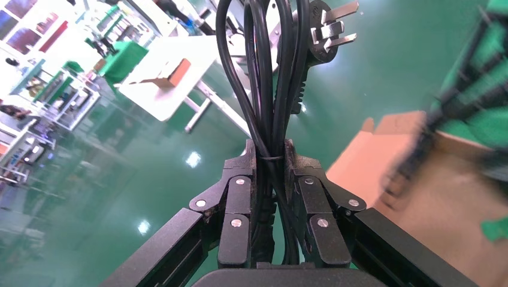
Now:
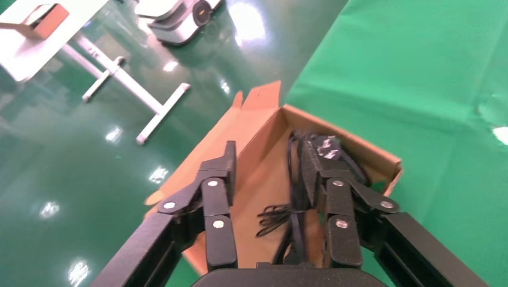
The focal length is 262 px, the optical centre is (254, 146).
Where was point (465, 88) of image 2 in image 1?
out of view
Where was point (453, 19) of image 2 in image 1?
out of view
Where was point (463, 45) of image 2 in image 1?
out of view
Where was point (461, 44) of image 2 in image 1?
out of view
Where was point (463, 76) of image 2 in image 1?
out of view
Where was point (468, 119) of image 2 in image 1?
out of view
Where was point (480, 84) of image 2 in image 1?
out of view
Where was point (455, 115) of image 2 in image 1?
out of view
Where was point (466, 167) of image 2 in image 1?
out of view
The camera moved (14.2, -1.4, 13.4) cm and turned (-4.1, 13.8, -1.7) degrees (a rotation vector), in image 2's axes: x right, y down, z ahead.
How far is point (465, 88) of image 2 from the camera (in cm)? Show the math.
Same point in image 1: out of view, so can't triangulate
Depth ≈ 36.6 cm
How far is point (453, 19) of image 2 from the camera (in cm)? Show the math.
Same point in image 1: out of view, so can't triangulate
Depth ≈ 42.0 cm
